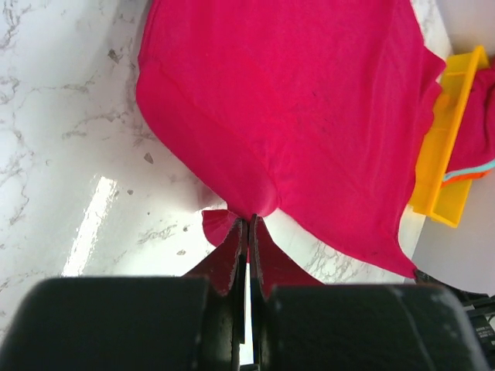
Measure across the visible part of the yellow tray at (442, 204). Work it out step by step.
Actual size ≈ 35.9 cm
Edge pixels: (435, 219), (466, 53)
Size in the image = √((466 - 435)² + (219 - 53)²) = 169 px
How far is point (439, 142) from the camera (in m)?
0.63
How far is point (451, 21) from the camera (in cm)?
61.4
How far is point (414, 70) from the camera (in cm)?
55.0
